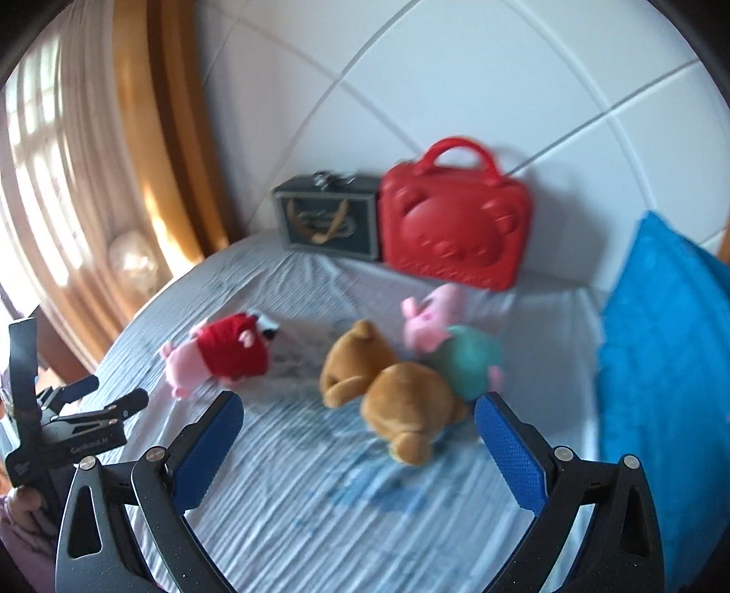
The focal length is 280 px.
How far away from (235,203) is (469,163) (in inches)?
28.91

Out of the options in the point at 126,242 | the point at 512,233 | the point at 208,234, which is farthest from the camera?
the point at 126,242

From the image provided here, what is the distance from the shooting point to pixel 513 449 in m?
0.076

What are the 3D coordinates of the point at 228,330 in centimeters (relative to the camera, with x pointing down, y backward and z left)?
(2.8, -40.4, 20.5)

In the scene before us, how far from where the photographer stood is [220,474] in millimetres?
315

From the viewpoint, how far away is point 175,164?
0.649m

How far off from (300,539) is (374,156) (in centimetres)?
72.9

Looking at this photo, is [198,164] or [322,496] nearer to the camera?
[322,496]

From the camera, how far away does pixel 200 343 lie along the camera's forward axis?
1.285 ft

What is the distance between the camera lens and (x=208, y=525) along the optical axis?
0.836 feet

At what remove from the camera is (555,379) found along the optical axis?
37.8 centimetres

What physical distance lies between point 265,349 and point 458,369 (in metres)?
0.290

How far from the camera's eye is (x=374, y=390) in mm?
306

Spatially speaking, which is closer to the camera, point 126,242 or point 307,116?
point 307,116

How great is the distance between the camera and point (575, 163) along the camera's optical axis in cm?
39.6

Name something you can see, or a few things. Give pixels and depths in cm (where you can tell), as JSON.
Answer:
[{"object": "brown bear", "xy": [388, 392], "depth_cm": 29.6}, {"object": "blue crate", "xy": [661, 365]}, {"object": "dark box", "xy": [330, 224], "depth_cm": 62.3}, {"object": "red bear case", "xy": [451, 232], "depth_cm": 46.4}]

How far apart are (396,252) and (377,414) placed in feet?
1.184

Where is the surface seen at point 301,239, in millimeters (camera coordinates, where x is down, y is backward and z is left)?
(-185, -689, 149)
